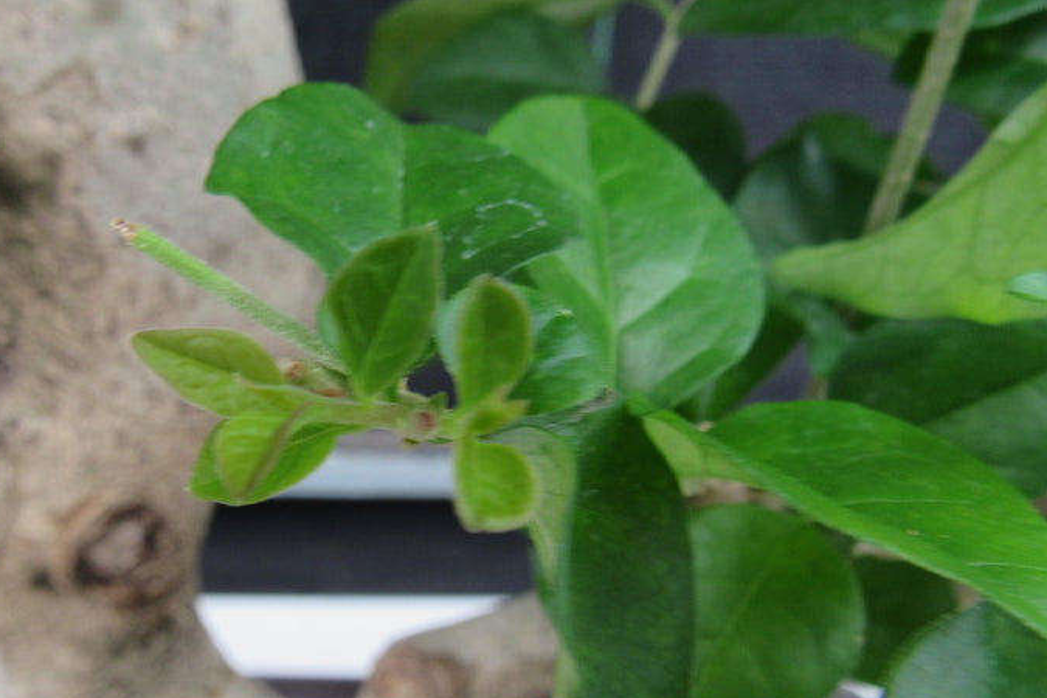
What gripper opening do I need for the knot on trunk at <118, 552>?

Approximately 1.3 centimeters.

